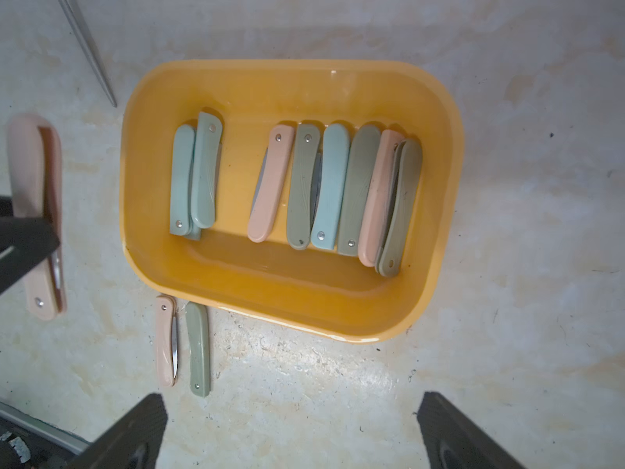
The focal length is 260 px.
Next: overall length of the shallow yellow plastic storage box.
Answer: Approximately 24.1 cm.
What is the distance between the camera and the shallow yellow plastic storage box?
Answer: Approximately 23.7 cm.
